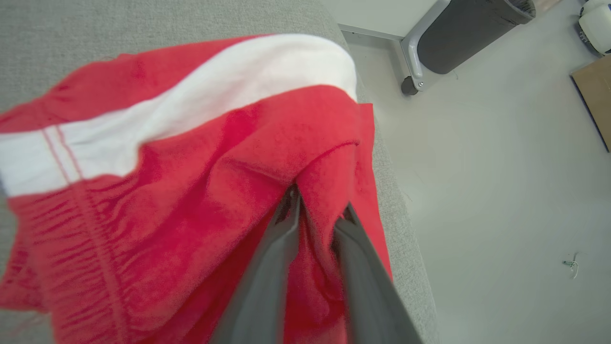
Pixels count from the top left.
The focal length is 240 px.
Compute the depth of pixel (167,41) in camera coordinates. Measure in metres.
0.199 metres.
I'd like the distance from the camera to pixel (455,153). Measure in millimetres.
728 millimetres.
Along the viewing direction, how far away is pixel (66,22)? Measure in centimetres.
17.1 centimetres.
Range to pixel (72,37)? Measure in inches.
6.7 inches.
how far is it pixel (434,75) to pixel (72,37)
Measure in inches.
40.4 inches.
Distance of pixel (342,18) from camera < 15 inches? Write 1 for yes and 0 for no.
0
